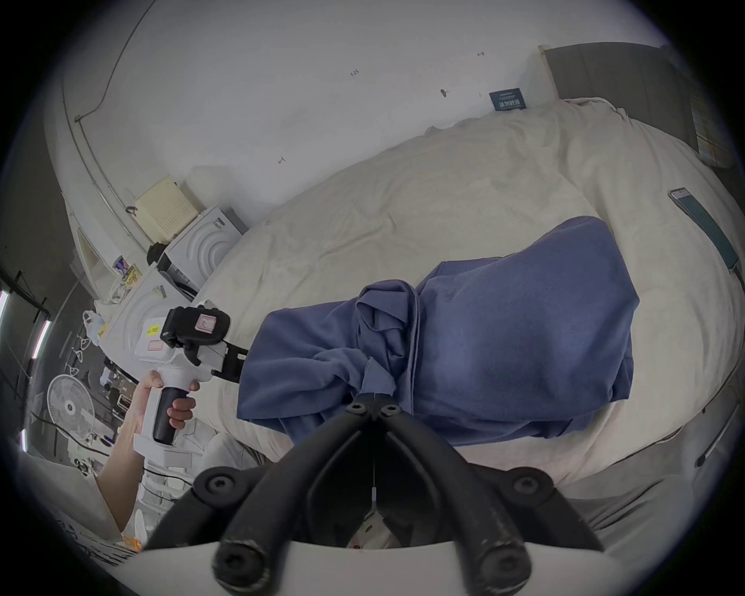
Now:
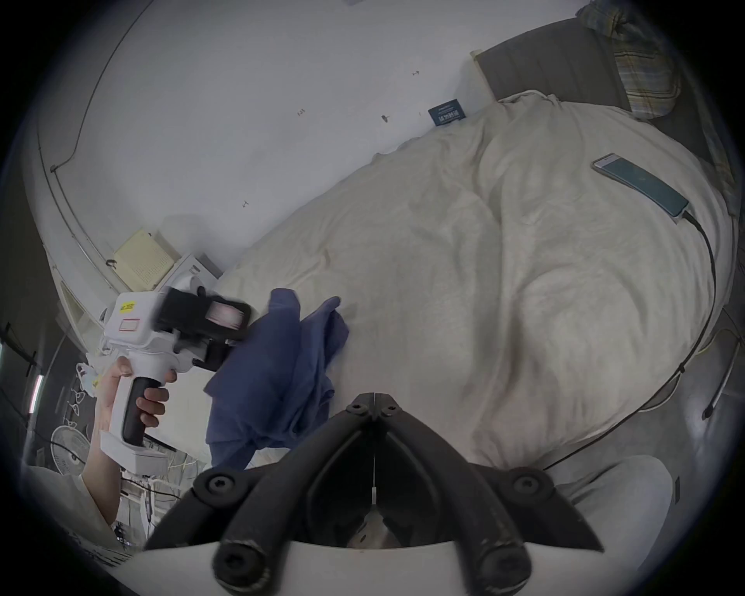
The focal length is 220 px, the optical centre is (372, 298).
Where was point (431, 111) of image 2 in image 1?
[492, 94]
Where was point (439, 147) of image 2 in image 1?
[510, 131]
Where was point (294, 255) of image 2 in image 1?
[343, 215]
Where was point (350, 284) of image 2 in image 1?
[429, 255]
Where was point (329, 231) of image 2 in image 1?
[388, 194]
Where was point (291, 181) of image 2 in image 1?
[334, 142]
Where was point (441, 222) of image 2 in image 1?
[544, 209]
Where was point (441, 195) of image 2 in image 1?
[536, 180]
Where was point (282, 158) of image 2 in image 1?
[327, 117]
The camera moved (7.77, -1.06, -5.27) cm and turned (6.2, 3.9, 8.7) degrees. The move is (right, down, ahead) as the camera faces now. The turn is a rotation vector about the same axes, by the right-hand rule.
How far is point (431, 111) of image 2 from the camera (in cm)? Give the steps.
Same point in image 1: (492, 94)
Lens distortion: too large to triangulate
Depth ≈ 83.8 cm
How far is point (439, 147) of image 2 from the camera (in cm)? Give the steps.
Same point in image 1: (510, 131)
Lens distortion: too large to triangulate
Depth ≈ 50.7 cm
